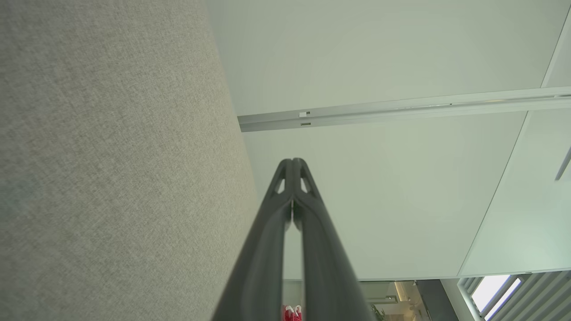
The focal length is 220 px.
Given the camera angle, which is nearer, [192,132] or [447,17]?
[192,132]

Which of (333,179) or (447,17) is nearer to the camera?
(447,17)

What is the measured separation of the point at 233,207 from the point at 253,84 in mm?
461

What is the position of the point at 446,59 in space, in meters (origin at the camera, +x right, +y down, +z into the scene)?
(0.469, -0.272, 0.623)

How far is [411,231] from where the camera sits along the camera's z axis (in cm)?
102.5

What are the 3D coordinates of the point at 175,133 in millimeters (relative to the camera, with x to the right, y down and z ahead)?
(-114, -19, 222)

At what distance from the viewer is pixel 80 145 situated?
131 millimetres

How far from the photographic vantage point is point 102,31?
0.15 meters

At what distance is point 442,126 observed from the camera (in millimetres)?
737

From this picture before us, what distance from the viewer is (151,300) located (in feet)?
0.58

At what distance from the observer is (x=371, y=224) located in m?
1.02

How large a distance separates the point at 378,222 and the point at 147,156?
1.04m

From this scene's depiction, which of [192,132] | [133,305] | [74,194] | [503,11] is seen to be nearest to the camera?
[74,194]

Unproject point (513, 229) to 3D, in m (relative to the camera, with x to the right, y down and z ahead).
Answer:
(1.071, 0.369, 0.974)

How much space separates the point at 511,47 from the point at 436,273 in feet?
3.81

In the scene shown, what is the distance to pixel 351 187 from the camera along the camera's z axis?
0.91 metres

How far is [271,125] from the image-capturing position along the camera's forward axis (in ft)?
2.55

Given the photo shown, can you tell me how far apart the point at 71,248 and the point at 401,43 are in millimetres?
761

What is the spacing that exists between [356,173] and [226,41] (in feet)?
2.14

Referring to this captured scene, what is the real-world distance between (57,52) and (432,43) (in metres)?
0.77

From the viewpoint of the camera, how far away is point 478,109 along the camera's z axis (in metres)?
0.70

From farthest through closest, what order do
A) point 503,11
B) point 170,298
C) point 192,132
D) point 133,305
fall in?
point 503,11 → point 192,132 → point 170,298 → point 133,305

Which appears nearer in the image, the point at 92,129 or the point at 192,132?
the point at 92,129
